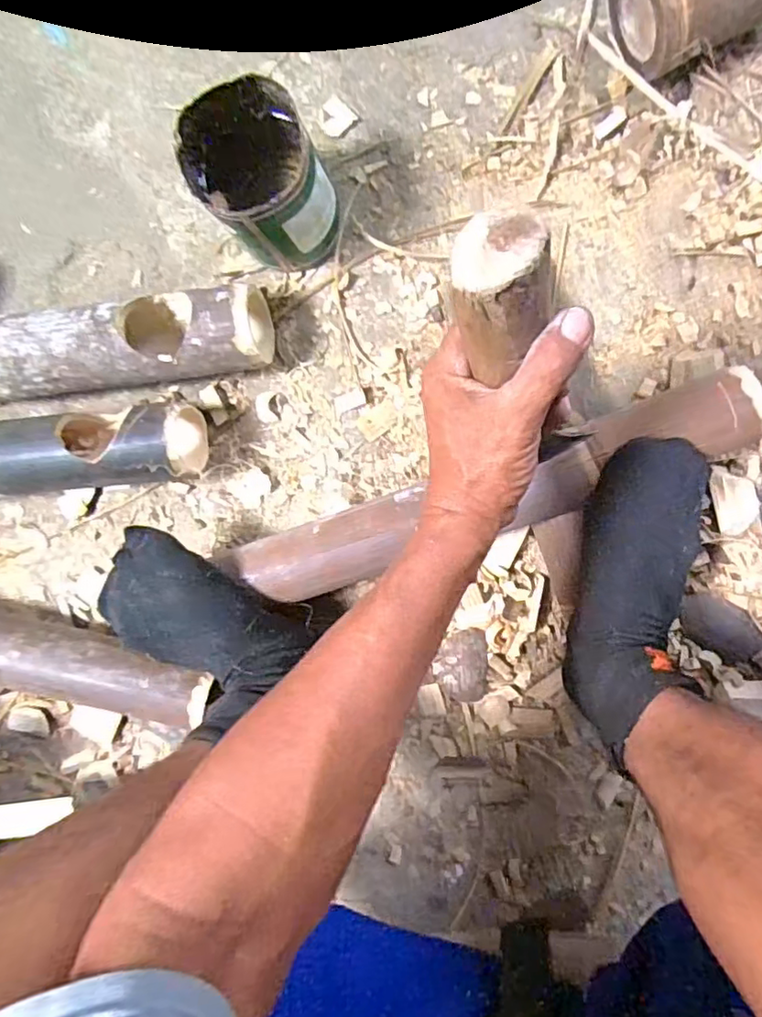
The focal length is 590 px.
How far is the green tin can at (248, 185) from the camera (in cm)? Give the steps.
Endpoints: (214, 87), (300, 272)
Physical size: about 16.9 cm
Size in the image = sqrt((300 - 214)^2 + (272 - 87)^2) = 204 px
Distance from the camera = focal length * physical size / size in the image = 590 * 16.9 / 204 = 48.9 cm
